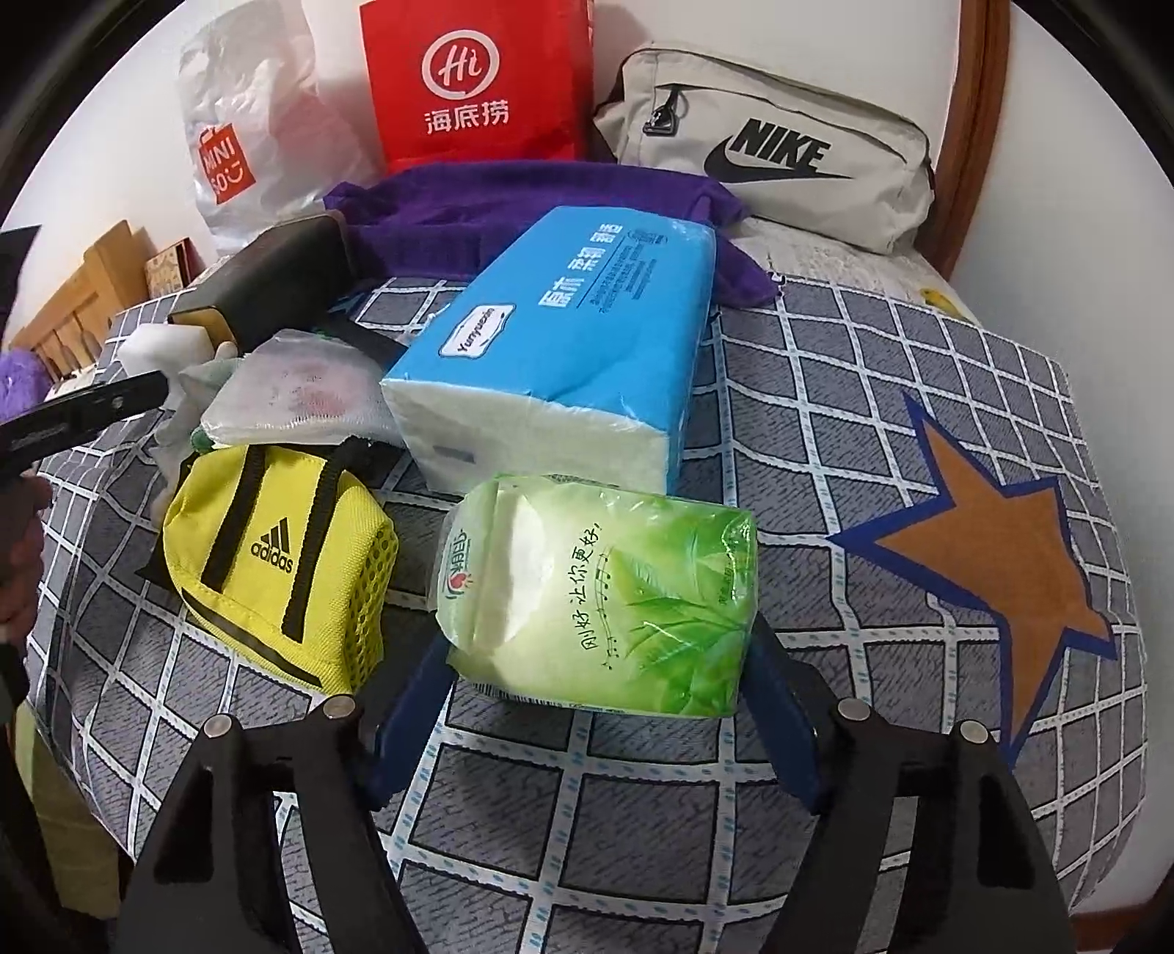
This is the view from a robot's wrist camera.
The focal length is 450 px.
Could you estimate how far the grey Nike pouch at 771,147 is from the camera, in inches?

11.7 in.

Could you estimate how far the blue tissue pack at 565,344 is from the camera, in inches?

4.8 in.

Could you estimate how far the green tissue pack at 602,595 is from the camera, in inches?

3.8 in.

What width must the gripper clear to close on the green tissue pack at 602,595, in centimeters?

5.2 cm.

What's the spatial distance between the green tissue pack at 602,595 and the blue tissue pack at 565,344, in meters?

0.070 m.

